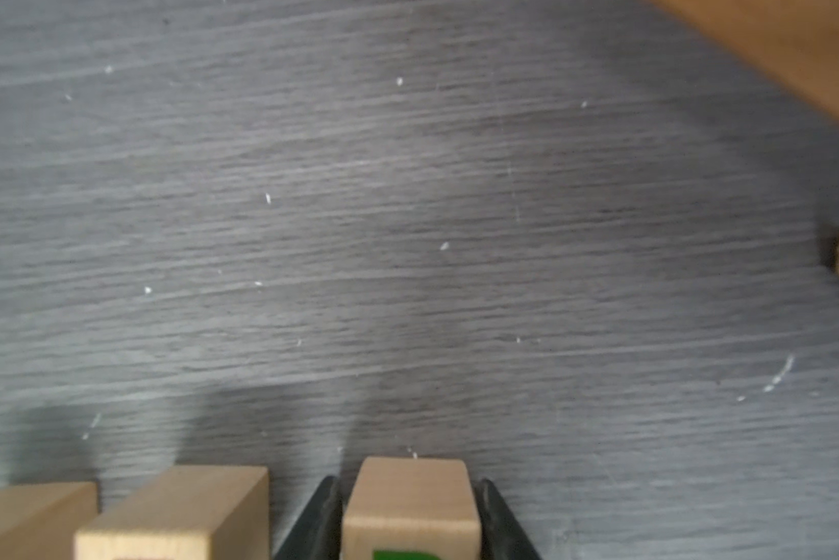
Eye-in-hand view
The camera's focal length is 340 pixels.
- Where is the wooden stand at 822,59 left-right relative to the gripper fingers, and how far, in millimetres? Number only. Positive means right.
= +110
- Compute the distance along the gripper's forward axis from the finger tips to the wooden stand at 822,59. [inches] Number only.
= 2.0
